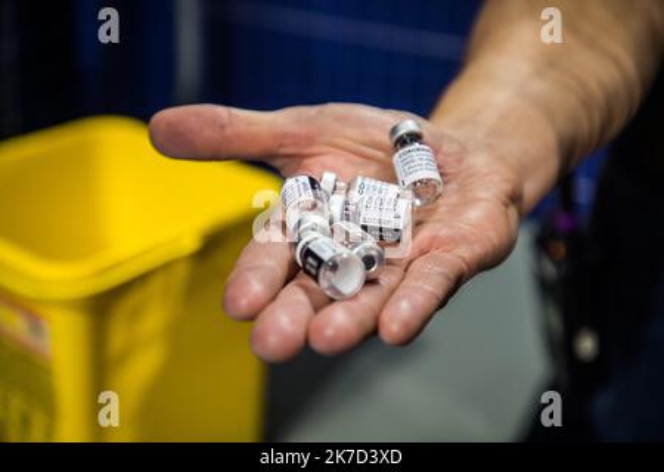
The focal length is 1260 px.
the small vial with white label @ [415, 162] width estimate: 1.6 centimetres
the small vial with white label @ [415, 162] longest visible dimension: 3.4 centimetres
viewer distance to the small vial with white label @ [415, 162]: 49.1 centimetres
